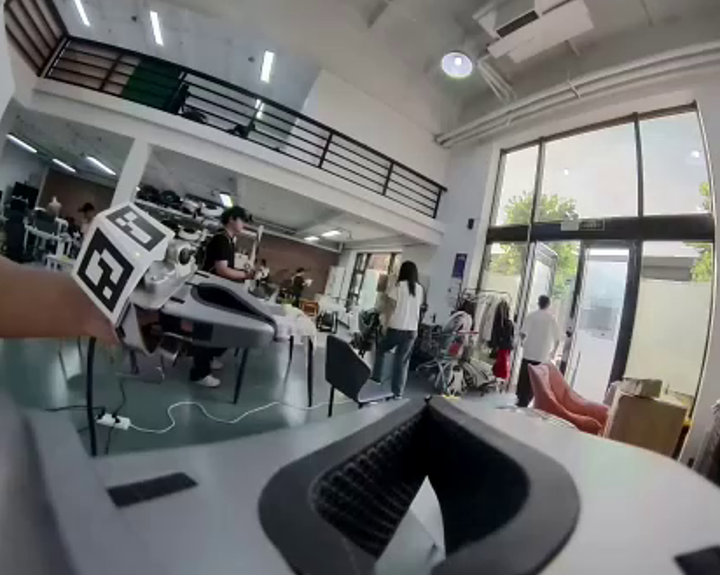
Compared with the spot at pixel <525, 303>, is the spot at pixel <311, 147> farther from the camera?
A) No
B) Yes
B
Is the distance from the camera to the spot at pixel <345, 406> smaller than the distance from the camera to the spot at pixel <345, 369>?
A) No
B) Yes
A
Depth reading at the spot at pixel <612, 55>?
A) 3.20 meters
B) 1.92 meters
B
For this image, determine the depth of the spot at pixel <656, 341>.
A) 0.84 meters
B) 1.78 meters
B
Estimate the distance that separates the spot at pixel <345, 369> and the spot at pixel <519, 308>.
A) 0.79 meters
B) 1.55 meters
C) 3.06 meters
C
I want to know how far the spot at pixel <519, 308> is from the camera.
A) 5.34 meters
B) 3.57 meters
B
